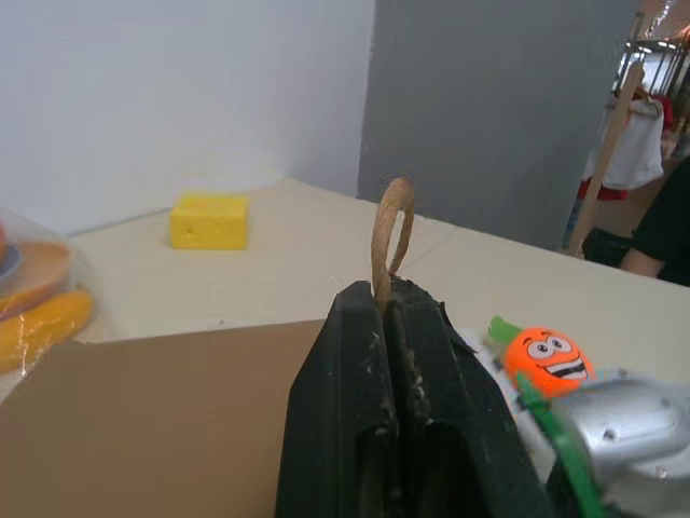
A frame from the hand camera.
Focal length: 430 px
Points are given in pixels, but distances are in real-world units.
Euclidean the spot at [2, 391]–the spot at [361, 111] ... 824 mm.
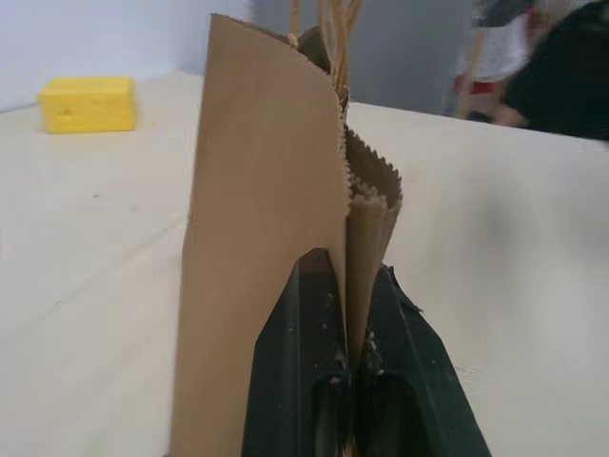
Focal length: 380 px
Euclidean the spot at [351, 248]–the spot at [147, 249] ... 238 mm.
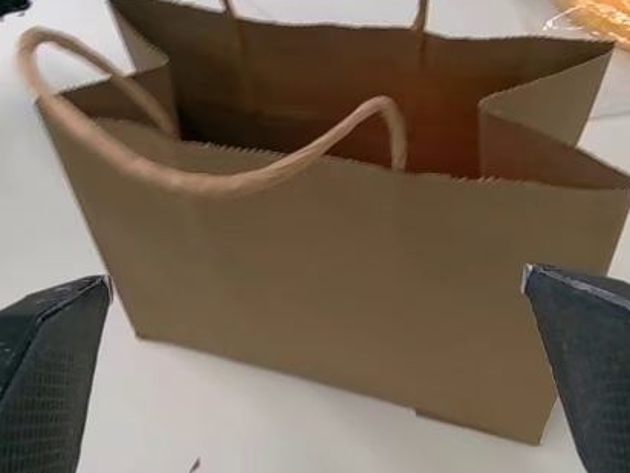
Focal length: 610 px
Euclidean the spot at [340, 239]–the spot at [448, 398] ... 102 mm.
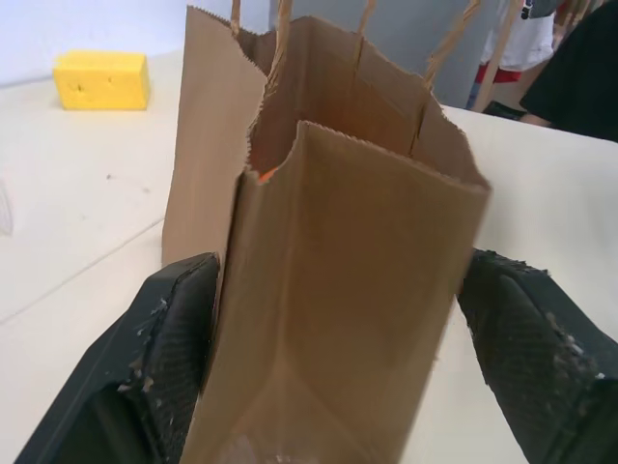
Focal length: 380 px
Euclidean the spot at [470, 254]–the spot at [462, 145] ... 34 mm.
